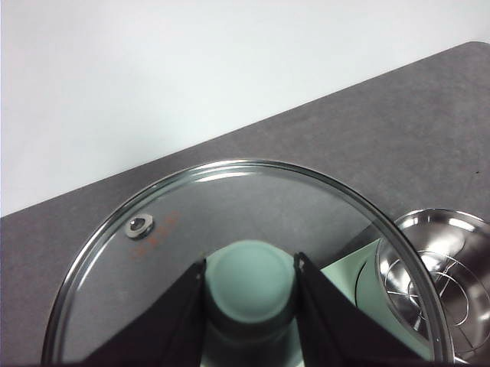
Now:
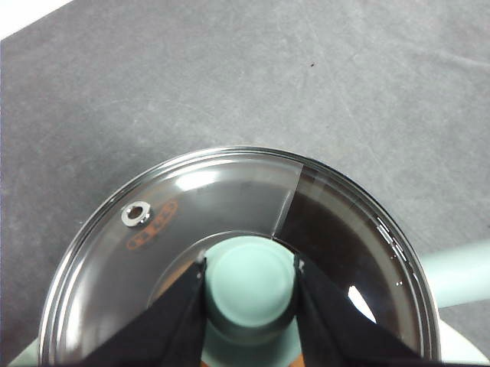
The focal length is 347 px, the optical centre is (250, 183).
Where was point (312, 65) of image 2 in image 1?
[477, 172]
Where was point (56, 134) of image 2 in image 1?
hidden
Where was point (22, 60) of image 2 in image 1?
[291, 127]
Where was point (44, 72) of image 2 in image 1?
[303, 137]
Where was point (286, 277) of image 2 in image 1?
moved
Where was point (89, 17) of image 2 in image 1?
[330, 110]
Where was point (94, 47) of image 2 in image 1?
[333, 128]
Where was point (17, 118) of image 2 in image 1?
[288, 159]
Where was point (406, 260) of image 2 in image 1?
out of view
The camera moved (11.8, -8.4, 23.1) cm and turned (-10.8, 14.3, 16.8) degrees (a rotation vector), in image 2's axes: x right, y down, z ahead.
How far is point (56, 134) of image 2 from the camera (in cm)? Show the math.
Match in image 1: hidden, so can't triangulate
Estimated depth ≈ 34.2 cm
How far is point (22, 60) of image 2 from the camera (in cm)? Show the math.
Match in image 1: (291, 127)
Lens distortion: small
Corrected for the turn = (291, 127) rotated by (10.8, -14.3, -16.8) degrees = (176, 60)
Shift in x = 176 − 22 = 154 px
Pixels from centre = 176 − 250 = -74 px
Depth = (focal length × move right − pixels from centre × move ahead) ÷ shift = (347 × 11.8 − (-74) × 23.1) ÷ 154 = (4094.6 − (-1709.4)) ÷ 154 = 5804 ÷ 154 = 37.7 cm
